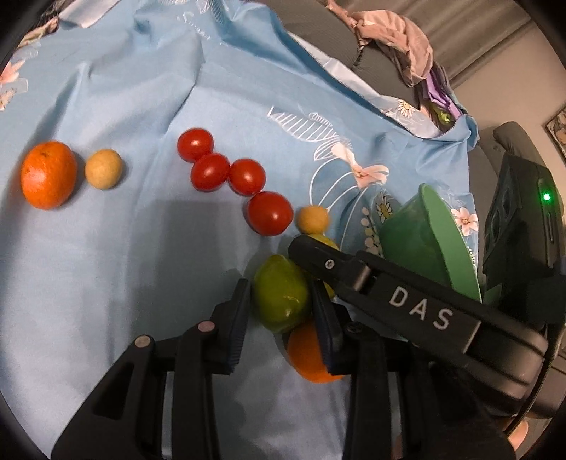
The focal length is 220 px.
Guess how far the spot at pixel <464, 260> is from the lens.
9.5in or so.
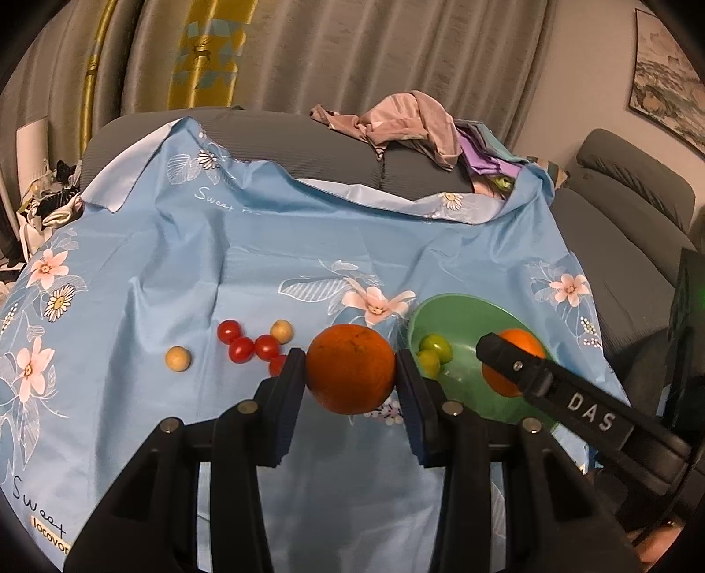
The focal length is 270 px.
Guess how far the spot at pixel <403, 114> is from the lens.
21.8in or so.
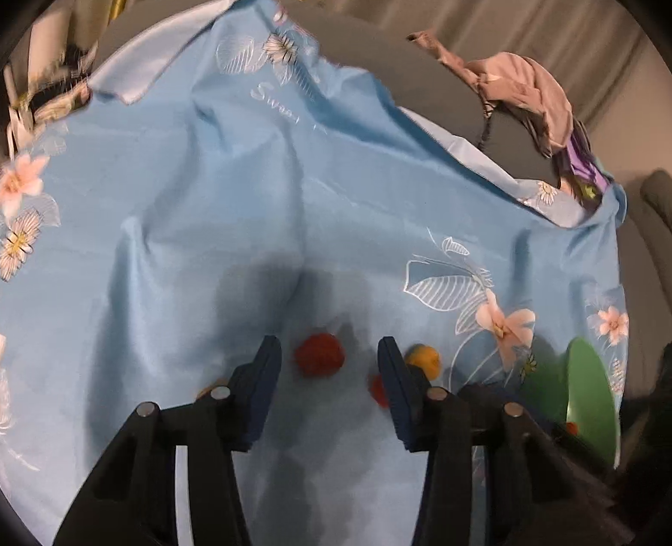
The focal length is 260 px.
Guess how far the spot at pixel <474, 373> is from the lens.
7.1in or so.
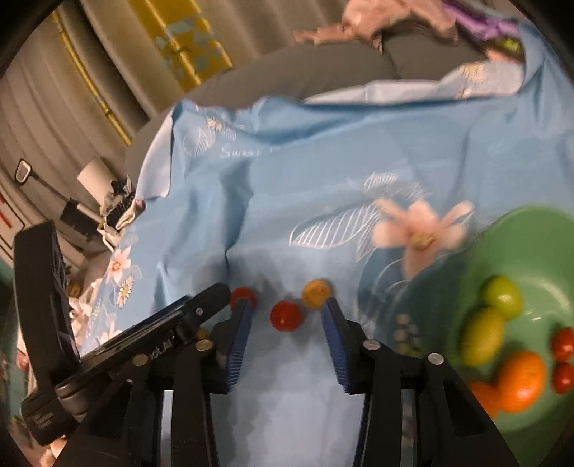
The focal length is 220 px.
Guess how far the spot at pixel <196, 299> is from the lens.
5.2in or so.
